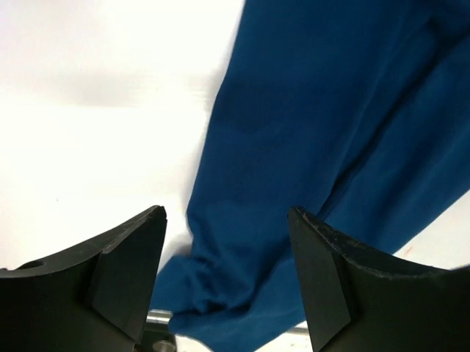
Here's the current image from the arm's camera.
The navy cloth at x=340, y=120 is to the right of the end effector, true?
Yes
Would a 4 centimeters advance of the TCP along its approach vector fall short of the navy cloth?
Yes
